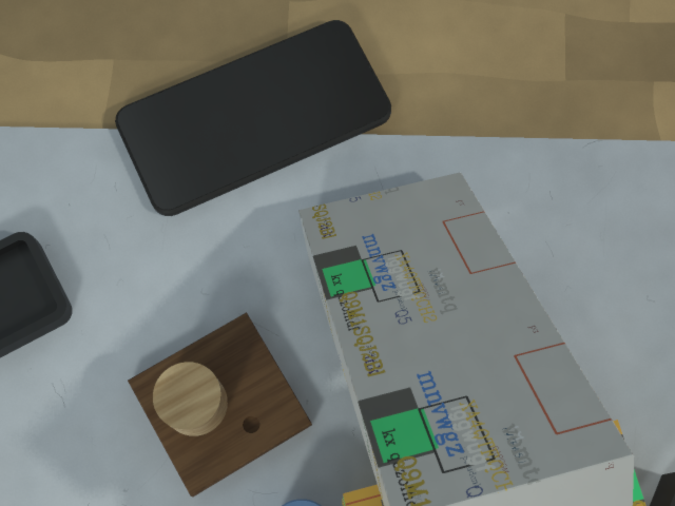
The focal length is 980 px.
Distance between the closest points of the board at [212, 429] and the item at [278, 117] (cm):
7.4 centimeters
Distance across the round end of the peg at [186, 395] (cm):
3.5 centimeters
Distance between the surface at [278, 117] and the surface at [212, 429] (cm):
19.1 centimeters
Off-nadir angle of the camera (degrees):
16°
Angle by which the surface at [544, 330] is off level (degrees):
39°
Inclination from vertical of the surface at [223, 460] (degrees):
90°
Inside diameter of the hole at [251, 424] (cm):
0.9 centimeters
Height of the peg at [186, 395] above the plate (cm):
3.3 centimeters
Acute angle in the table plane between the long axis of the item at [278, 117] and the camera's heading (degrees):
64°
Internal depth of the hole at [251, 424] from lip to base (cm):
0.4 centimeters
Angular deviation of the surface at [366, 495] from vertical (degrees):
90°
